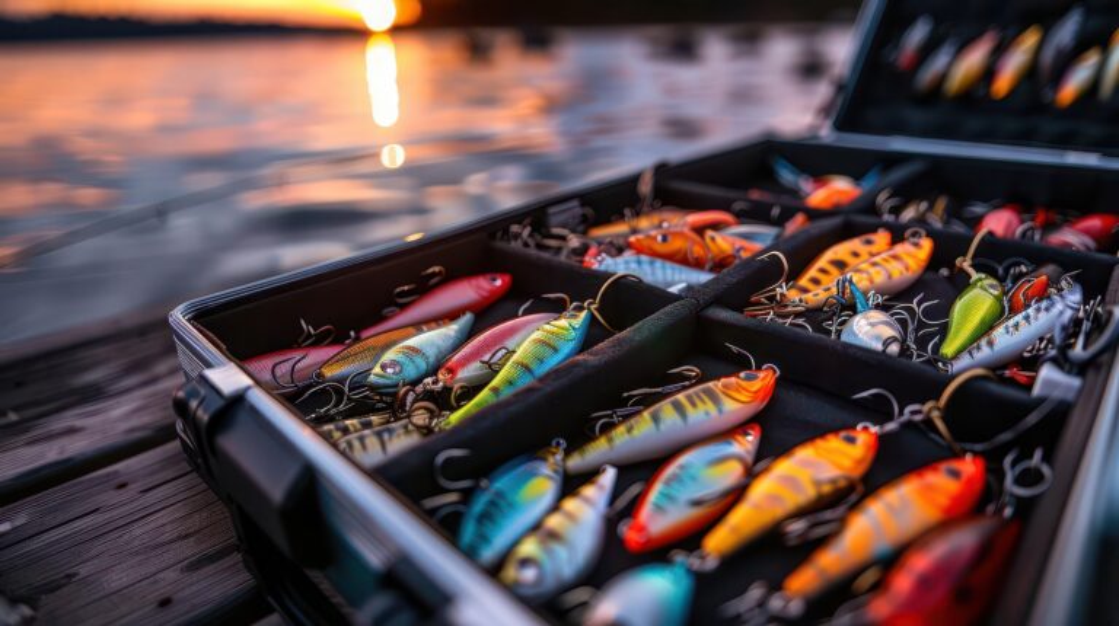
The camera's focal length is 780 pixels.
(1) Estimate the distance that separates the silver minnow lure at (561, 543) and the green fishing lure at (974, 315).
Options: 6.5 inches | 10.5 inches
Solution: 10.5 inches
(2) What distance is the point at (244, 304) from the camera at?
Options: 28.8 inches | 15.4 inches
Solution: 15.4 inches
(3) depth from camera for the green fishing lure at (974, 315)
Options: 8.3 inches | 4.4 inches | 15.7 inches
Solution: 15.7 inches
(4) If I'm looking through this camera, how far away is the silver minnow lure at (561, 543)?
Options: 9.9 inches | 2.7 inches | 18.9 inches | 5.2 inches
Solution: 9.9 inches
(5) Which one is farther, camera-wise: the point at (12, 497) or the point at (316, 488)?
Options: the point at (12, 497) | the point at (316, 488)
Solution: the point at (12, 497)
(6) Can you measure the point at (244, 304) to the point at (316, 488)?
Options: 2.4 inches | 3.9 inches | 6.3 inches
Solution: 6.3 inches
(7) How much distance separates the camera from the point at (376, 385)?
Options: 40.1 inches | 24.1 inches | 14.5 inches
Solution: 14.5 inches
